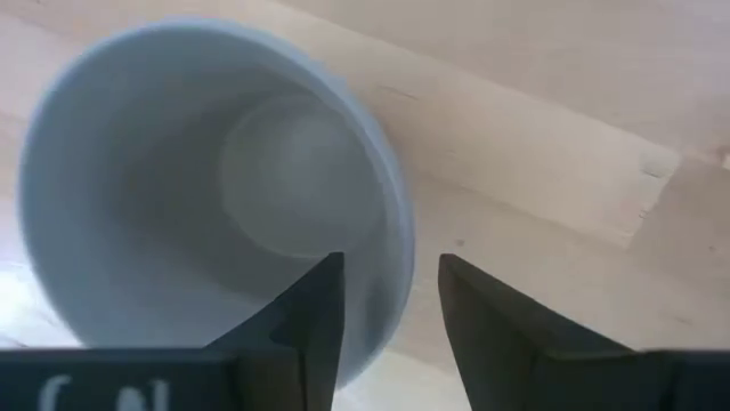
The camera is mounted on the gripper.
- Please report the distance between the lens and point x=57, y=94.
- 3.4 inches
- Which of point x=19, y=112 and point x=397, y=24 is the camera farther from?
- Point x=19, y=112
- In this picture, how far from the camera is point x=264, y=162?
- 6.8 inches
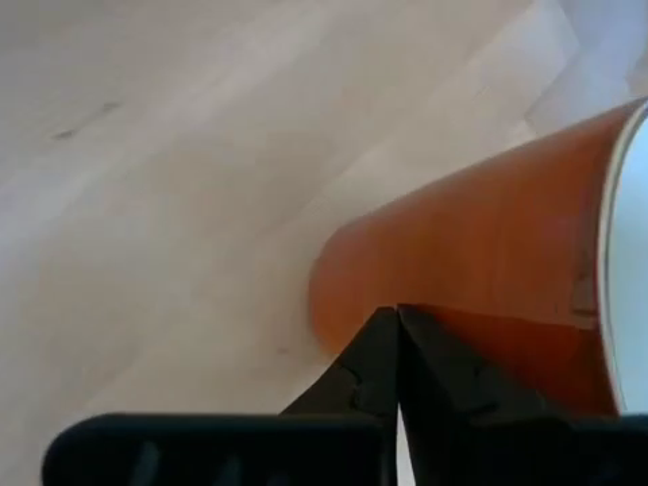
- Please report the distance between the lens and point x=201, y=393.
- 6.3 inches
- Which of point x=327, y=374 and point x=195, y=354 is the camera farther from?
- Point x=195, y=354
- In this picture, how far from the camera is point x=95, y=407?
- 5.6 inches
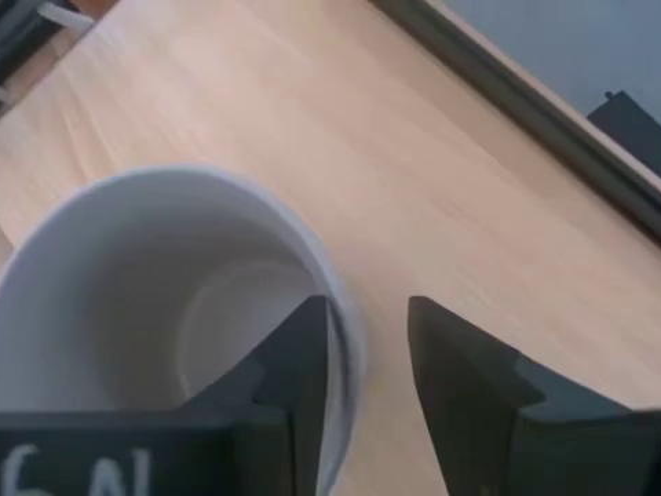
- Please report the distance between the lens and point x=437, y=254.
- 7.2 inches
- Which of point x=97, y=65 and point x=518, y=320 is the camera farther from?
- Point x=97, y=65
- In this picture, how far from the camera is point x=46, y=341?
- 5.2 inches
